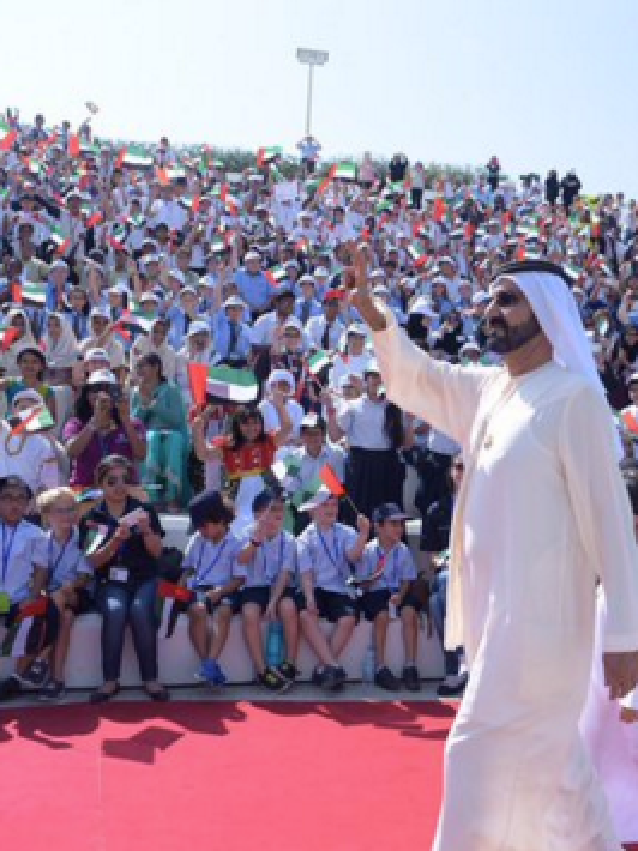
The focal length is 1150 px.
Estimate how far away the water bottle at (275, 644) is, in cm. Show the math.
Endpoints: (274, 620), (276, 668)
True size ≈ 32.5 cm
Apparent size = sqrt((276 - 274)^2 + (668 - 620)^2) = 48 px
Distance = focal length * true size / apparent size = 1150 * 32.5 / 48 = 778.6 cm
